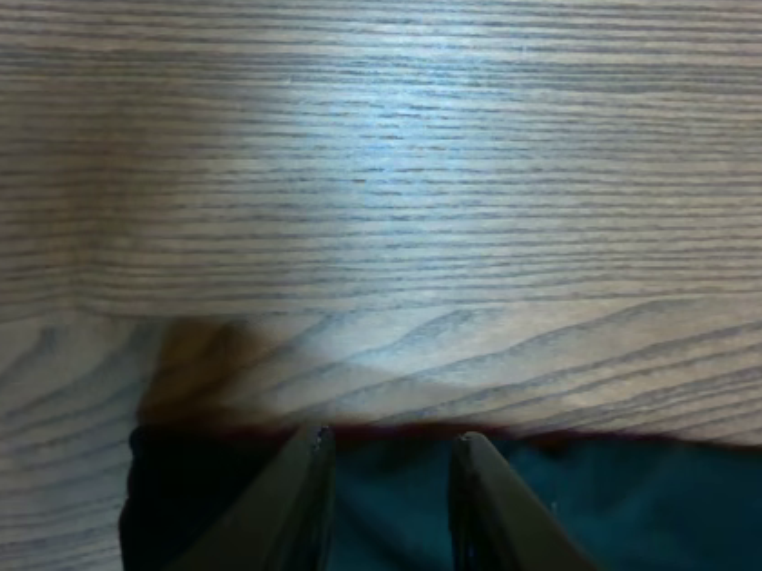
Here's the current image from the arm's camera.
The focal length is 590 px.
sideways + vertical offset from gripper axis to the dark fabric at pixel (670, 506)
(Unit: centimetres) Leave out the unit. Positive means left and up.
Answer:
[-12, -14]
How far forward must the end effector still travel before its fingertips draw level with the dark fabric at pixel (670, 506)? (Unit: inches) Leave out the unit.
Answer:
4
